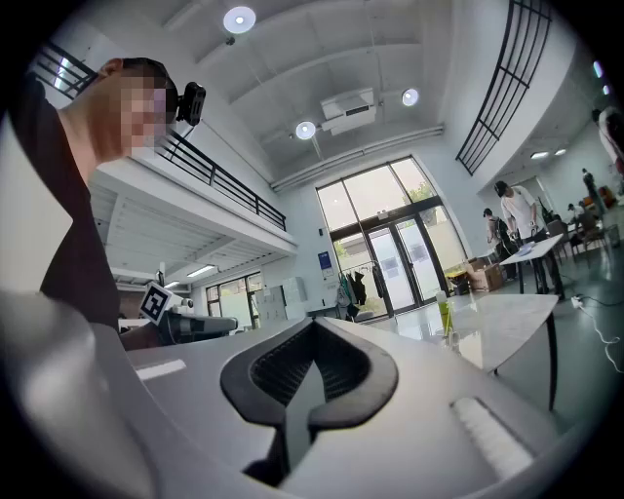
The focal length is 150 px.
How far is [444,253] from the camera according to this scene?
10.098 feet

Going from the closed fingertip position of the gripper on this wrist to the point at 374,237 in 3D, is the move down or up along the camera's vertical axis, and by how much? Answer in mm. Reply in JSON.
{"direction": "up", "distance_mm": 278}

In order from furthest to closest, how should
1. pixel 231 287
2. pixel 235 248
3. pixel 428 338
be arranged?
pixel 231 287, pixel 235 248, pixel 428 338

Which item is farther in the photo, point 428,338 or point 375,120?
point 375,120

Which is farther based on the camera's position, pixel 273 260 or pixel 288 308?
pixel 273 260

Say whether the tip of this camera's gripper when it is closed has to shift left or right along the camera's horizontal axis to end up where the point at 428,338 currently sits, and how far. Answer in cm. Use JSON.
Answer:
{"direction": "right", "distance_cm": 64.2}

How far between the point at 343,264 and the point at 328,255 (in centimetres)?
51.1

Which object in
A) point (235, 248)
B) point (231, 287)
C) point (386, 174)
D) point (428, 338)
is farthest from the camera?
point (231, 287)

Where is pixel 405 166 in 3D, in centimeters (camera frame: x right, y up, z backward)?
(287.7, 254.6, -395.6)

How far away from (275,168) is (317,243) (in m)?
3.08

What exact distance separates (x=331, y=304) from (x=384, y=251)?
1933 millimetres

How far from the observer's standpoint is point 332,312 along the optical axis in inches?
131.98

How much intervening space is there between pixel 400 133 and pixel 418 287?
467.1 centimetres

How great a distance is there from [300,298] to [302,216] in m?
2.30

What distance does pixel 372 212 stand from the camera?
3.96 metres

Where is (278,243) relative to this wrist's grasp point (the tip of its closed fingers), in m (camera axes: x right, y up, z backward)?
(-0.834, 0.109, -3.200)

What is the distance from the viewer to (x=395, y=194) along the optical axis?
3.87 meters

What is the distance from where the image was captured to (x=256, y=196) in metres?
3.19

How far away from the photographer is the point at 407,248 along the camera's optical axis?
3.47 m

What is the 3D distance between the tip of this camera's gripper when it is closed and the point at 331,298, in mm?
3630

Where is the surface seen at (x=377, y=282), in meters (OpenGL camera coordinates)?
(1.373, -0.803, -3.041)

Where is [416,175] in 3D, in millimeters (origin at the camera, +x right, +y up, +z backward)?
(3124, 2147, -3760)

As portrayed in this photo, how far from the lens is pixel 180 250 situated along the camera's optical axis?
8.381 feet

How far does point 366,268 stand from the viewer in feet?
11.41

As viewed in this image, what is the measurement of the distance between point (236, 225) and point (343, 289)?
8.537 ft

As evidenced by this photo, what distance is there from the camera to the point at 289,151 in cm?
435.1

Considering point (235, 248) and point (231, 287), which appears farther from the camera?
point (231, 287)
